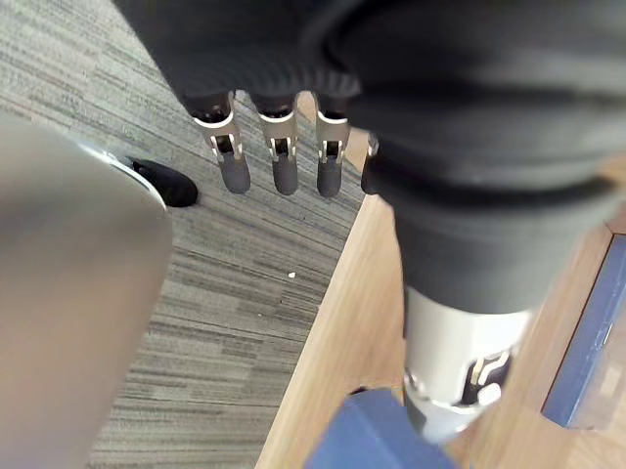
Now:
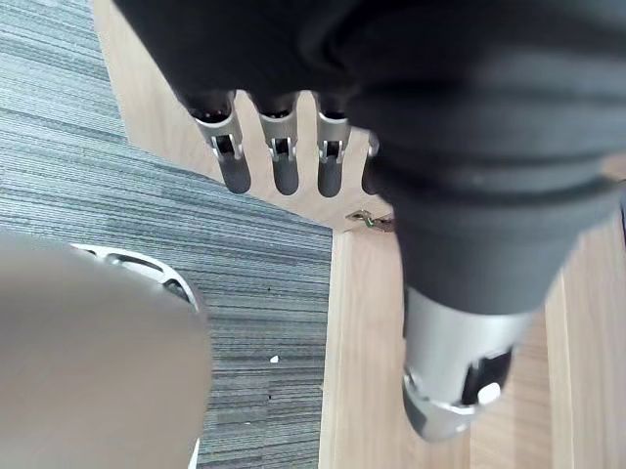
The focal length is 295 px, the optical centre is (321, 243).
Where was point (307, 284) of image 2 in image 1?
[334, 224]
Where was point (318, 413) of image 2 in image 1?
[309, 324]
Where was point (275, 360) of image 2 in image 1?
[292, 275]
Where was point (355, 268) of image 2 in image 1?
[379, 224]
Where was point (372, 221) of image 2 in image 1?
hidden
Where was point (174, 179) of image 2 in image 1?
hidden
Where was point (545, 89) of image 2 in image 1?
on the gripper
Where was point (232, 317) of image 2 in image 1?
[270, 231]
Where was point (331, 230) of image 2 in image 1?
hidden
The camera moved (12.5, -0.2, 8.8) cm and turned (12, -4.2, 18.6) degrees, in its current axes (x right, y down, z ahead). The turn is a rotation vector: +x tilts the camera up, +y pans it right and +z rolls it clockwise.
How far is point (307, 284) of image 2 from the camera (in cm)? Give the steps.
In image 1: (334, 224)
Lens distortion: small
With the camera's turn undone = (334, 224) rotated by (-12, 4.2, -18.6) degrees = (359, 278)
Parallax in x = 359 - 307 = 52 px
Pixels from centre = 359 - 321 = 38 px
Depth = (focal length × move right - pixels from centre × move ahead) / parallax = (295 × 12.5 - 38 × 8.8) / 52 = (3687.5 - 334.4) / 52 = 3353.1 / 52 = 64.5 cm
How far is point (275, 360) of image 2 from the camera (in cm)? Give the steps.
In image 1: (292, 275)
Lens distortion: small
With the camera's turn undone = (292, 275) rotated by (-12, 4.2, -18.6) degrees = (335, 343)
Parallax in x = 335 - 275 = 60 px
Pixels from centre = 335 - 321 = 14 px
Depth = (focal length × move right - pixels from centre × move ahead) / parallax = (295 × 12.5 - 14 × 8.8) / 60 = (3687.5 - 123.2) / 60 = 3564.3 / 60 = 59.4 cm
